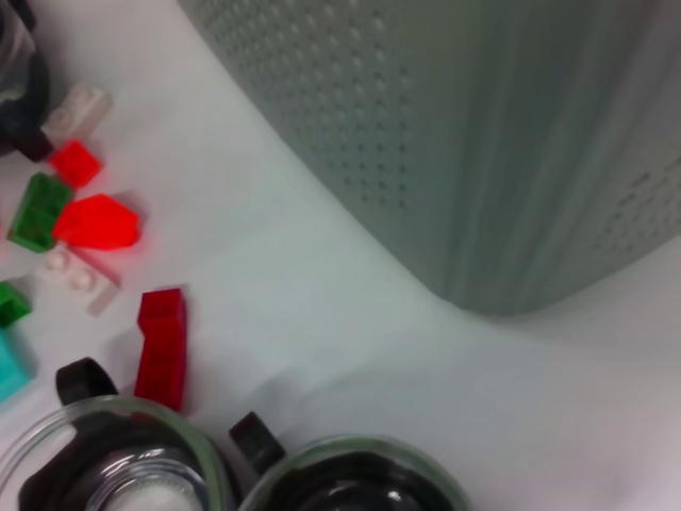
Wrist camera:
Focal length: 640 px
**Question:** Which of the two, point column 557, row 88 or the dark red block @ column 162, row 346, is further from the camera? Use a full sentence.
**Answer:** Comparing the dark red block @ column 162, row 346 and point column 557, row 88, the more distant object is the dark red block @ column 162, row 346.

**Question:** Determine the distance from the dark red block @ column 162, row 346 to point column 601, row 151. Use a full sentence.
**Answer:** The dark red block @ column 162, row 346 and point column 601, row 151 sit about 17.7 cm from each other.

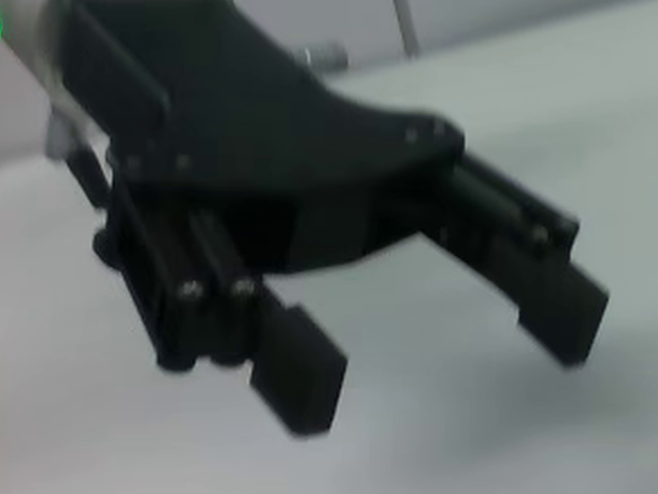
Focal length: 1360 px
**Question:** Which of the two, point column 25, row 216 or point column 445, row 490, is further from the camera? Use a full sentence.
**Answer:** Comparing point column 445, row 490 and point column 25, row 216, the more distant object is point column 25, row 216.

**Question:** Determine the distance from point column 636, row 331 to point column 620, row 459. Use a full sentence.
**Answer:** Point column 636, row 331 and point column 620, row 459 sit about 7.0 cm from each other.

